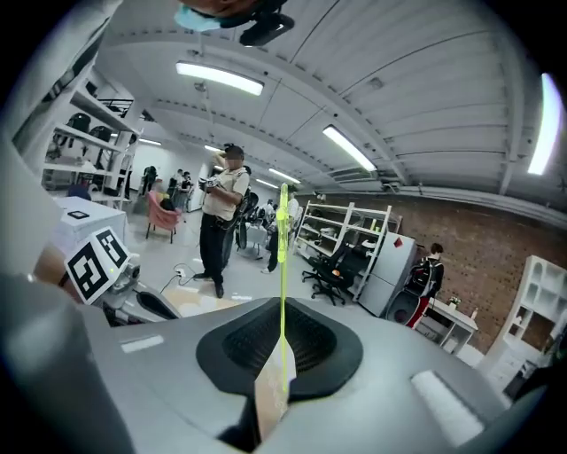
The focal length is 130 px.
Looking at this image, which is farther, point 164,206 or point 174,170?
point 174,170

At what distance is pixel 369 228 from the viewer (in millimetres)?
2987

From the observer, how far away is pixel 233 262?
2.497m

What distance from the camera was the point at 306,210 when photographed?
4.740m

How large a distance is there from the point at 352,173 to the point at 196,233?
4.160 meters

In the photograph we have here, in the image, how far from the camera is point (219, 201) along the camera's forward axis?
4.319 feet

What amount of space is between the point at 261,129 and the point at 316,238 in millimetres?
3425

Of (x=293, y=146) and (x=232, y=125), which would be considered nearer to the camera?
(x=232, y=125)

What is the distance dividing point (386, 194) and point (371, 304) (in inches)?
98.85

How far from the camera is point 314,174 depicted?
13.966 feet

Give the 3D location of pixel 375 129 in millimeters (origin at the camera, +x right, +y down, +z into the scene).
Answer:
(1389, -1539, 1507)

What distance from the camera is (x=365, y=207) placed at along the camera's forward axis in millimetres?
3237

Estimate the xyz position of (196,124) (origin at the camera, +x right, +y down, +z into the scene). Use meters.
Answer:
(-2.439, -2.957, 2.764)

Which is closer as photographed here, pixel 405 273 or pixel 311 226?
pixel 405 273

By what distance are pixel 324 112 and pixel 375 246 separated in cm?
246.3

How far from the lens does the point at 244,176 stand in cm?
133.5

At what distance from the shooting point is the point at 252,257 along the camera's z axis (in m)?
3.065

